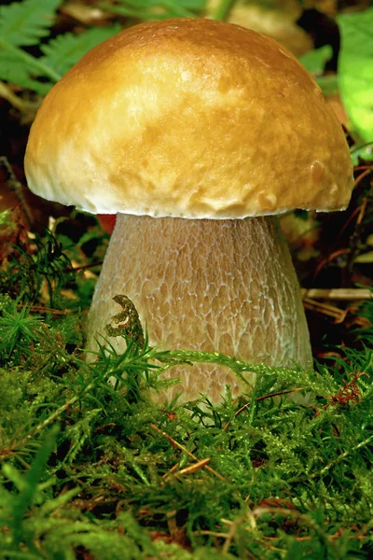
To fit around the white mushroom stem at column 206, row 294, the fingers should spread 72 mm.
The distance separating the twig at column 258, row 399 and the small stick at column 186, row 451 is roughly 34 mm.
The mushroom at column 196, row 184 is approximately 113 mm in width.
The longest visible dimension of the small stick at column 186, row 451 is 28 mm.
